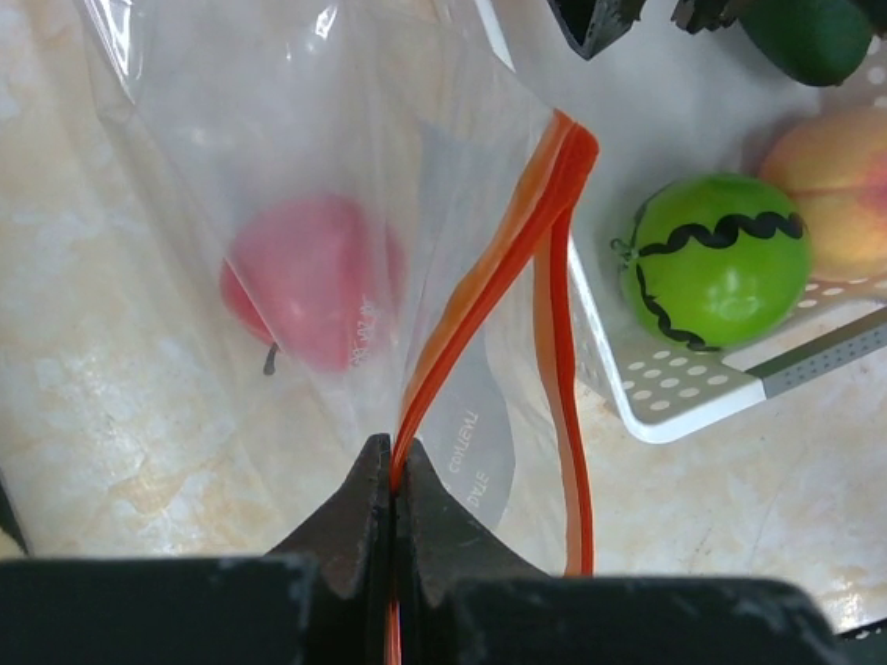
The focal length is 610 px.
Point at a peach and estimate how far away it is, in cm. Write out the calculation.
Location: (829, 163)
Edge pixels: (822, 116), (822, 278)
Apparent size = 278 − 116 = 162 px
Physical size ≈ 7.7 cm
Distance = focal length × physical size / apparent size = 610 × 7.7 / 162 = 29.0 cm
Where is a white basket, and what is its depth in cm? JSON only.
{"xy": [676, 104], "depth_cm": 31.6}
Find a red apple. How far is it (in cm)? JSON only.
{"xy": [303, 281], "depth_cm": 32.2}
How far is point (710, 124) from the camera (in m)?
0.320
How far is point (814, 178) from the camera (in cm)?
28.0
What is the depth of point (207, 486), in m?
0.338
